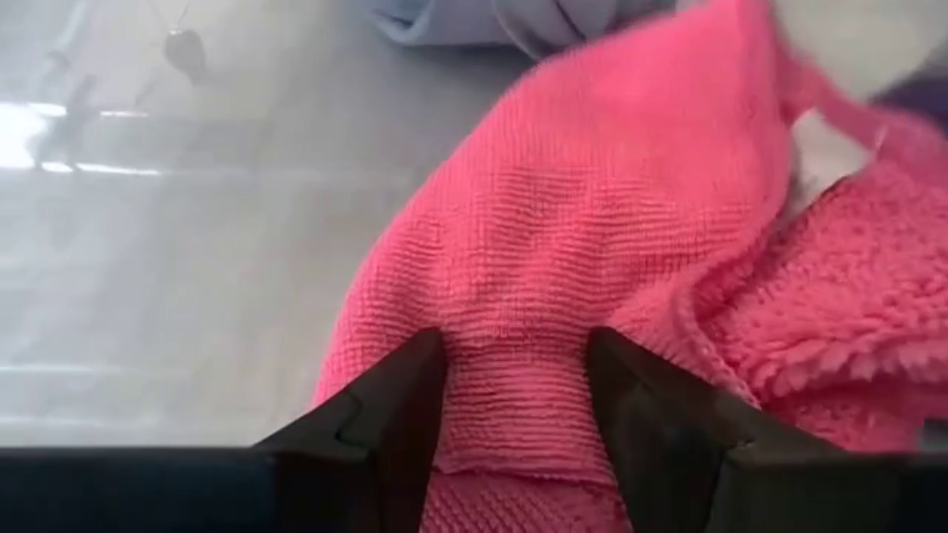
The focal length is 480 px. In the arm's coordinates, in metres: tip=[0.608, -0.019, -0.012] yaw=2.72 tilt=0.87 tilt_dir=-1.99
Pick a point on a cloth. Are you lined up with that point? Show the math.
Cloth: pixel (511, 407)
Where the gripper would land if lowered straight down: (521, 354)
Gap right in the image ≈ -0.002 m
Gap up in the image ≈ -0.014 m
Image right, in the arm's axes = (cos(yaw), sin(yaw)) = (cos(2.72), sin(2.72)) = (-0.912, 0.409)
Image up, in the arm's axes = (-sin(yaw), cos(yaw)) = (-0.409, -0.912)
Move = gap right × image right + gap up × image up = -0.002 × (-0.912, 0.409) + (-0.014) × (-0.409, -0.912) = (0.008, 0.012) m
Target = tip + move = (0.608, -0.019) + (0.008, 0.012) = (0.616, -0.007) m
Distance to move = √(0.008² + 0.012²) = 0.014 m
Lined up (within 0.02 m)? 0.014 < 0.02, so yes
